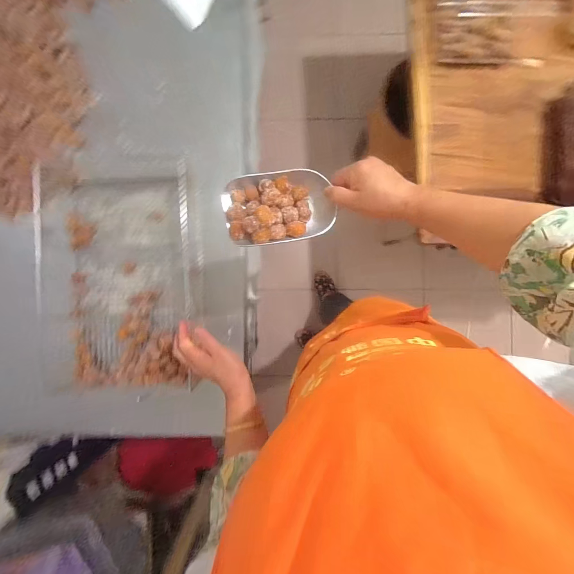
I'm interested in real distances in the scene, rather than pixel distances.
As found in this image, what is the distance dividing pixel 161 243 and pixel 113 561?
77.4 centimetres

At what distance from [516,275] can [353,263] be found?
1.087 m

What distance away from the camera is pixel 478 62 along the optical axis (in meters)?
0.655

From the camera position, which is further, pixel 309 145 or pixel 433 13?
pixel 309 145

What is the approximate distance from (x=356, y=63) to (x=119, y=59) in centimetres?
95.8

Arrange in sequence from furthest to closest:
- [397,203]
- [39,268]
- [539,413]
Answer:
[39,268], [397,203], [539,413]

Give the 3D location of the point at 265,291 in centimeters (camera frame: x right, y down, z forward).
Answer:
(-12.9, 2.4, 170.0)

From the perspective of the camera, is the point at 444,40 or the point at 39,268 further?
the point at 444,40

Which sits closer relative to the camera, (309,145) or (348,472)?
(348,472)

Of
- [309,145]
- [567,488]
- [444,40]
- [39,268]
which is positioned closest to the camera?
[567,488]

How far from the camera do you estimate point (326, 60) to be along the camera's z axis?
46.01 inches

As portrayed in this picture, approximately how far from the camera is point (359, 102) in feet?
4.115

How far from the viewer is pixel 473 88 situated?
2.224 ft

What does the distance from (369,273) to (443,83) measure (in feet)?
2.685

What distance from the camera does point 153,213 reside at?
25.60 inches

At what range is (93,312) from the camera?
0.663 m

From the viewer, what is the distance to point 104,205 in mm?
655

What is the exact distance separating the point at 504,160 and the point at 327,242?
0.740 metres

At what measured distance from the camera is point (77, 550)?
65.3cm

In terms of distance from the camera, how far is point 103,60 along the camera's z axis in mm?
632

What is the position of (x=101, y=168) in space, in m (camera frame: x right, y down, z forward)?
(-0.421, -0.268, 0.648)

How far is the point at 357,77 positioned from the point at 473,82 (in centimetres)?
68.7

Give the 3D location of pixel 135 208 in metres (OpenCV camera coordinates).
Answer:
(-0.347, -0.179, 0.653)
